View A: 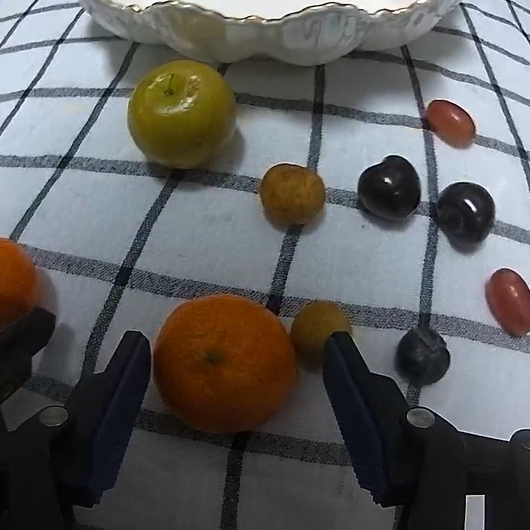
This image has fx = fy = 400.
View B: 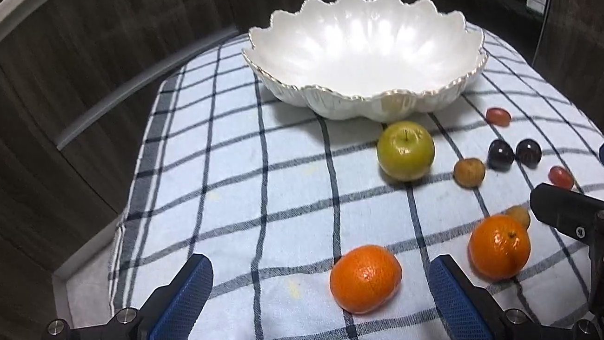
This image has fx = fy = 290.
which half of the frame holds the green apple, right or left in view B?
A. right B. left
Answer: A
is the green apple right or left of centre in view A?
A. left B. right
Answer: A
